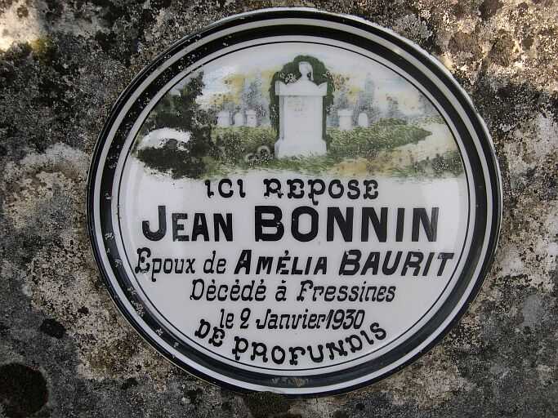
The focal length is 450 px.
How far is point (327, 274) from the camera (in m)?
0.272
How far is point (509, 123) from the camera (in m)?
0.259
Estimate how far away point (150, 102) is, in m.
0.255
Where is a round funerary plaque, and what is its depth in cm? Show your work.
Pixel: (294, 202)
Edges: (88, 208), (500, 195)
Span in pixels = √((500 - 88)² + (208 - 195)²) = 412 px
Actual span ≈ 24.0 cm
Depth = focal length × actual span / span in pixels = 450 × 24.0 / 412 = 26.2 cm
